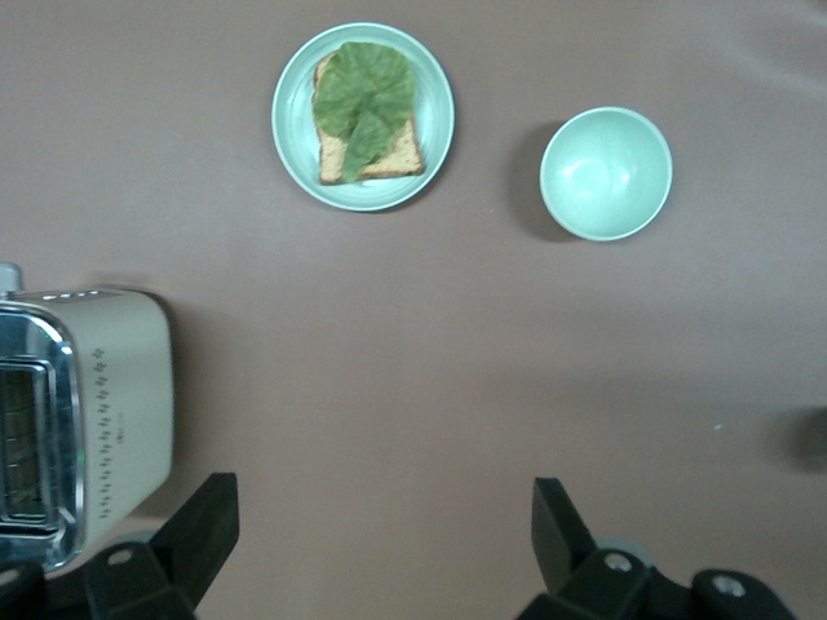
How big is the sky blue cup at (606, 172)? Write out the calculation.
Physical size ≈ 13.6 cm
Endpoints: (606, 107), (606, 240)
Size in the image = 240 - 107 = 133 px
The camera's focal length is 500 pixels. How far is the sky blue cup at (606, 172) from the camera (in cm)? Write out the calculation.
Distance = focal length · physical size / size in the image = 500 · 13.6 / 133 = 51.1 cm
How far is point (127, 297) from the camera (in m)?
0.55
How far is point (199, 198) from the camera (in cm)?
58.3
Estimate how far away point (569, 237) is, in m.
0.58
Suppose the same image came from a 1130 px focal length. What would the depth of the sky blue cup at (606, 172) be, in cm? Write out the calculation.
Distance = focal length · physical size / size in the image = 1130 · 13.6 / 133 = 115.5 cm
